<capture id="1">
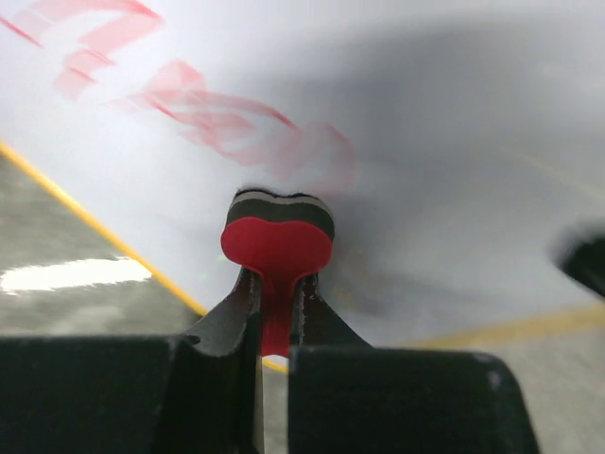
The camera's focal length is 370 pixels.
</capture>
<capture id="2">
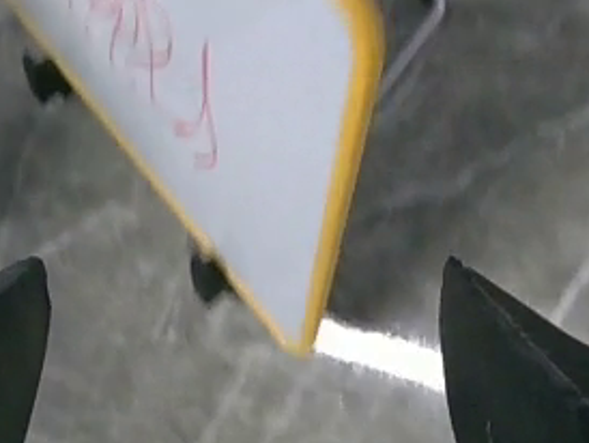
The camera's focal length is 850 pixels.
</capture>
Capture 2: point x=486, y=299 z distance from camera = 121 millimetres.
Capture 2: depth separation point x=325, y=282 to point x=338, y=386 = 89 millimetres.
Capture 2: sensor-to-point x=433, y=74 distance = 345 millimetres.
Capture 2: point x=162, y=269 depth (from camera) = 432 millimetres.
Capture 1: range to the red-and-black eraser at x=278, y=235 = 116 millimetres.
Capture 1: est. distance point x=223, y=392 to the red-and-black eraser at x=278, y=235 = 70 millimetres.
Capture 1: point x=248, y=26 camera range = 92 millimetres.
